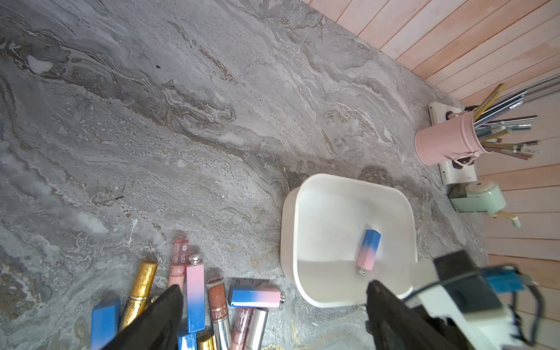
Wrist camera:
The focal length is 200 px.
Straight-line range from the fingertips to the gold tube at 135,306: 20.4 centimetres.
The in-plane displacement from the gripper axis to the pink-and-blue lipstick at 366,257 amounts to 16.1 centimetres right and 18.1 centimetres down.
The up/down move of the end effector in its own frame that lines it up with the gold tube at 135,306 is 12.1 centimetres down.
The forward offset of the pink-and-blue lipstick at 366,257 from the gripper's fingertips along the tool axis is 18.6 centimetres.
